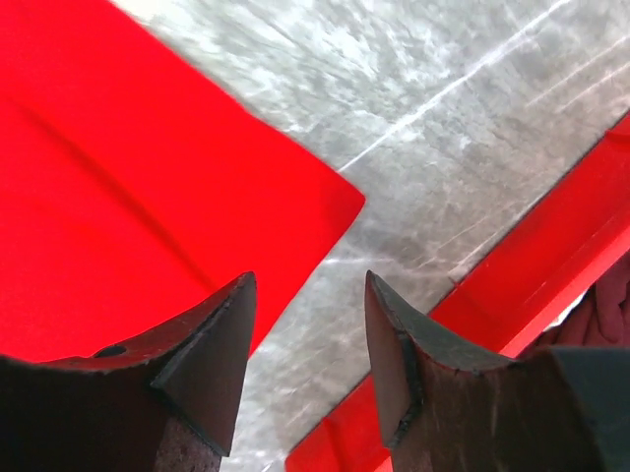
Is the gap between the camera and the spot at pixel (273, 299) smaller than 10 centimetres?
No
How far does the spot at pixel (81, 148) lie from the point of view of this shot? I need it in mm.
189 millimetres
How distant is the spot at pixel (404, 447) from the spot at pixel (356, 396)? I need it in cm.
23.7 centimetres
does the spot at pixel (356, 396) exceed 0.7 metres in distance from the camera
No
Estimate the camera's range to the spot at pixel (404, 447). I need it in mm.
76 millimetres
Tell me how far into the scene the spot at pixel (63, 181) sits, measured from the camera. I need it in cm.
19.2 centimetres
